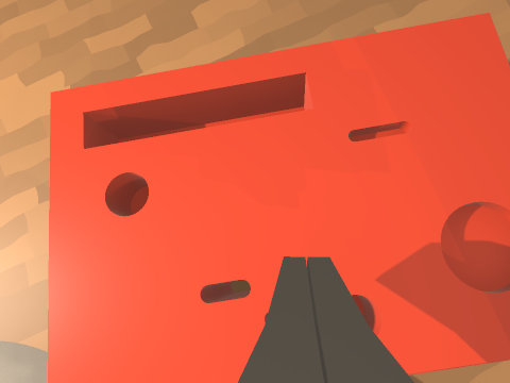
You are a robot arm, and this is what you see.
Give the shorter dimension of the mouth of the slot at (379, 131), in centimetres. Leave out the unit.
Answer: 0.5
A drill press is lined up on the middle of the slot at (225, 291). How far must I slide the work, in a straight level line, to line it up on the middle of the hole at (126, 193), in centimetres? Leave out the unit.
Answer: 5.7
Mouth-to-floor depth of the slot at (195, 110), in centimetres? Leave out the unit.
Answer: 3.0
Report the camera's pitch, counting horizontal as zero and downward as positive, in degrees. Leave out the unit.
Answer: 75
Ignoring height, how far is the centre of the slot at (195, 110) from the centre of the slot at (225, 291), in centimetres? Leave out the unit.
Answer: 7.6
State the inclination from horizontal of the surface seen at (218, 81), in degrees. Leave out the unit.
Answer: 0
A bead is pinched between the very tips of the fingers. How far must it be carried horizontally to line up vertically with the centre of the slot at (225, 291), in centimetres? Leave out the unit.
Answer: 3.0
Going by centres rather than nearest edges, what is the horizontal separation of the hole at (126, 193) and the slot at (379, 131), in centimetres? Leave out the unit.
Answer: 10.6
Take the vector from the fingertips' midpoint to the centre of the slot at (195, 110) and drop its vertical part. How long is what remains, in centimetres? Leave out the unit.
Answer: 8.1
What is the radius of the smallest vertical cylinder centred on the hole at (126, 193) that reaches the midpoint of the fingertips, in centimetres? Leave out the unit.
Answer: 7.8
